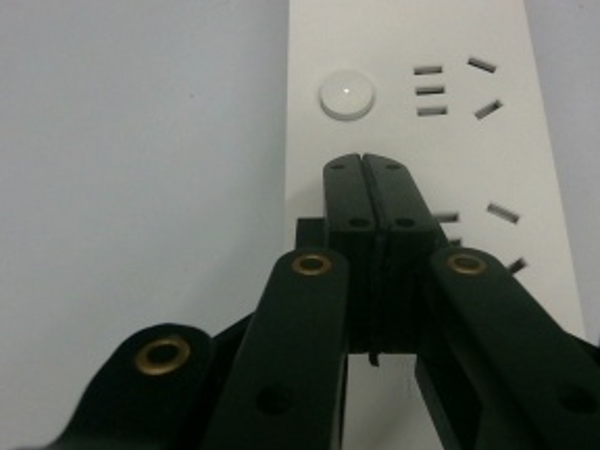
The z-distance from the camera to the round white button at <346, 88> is 13 cm.
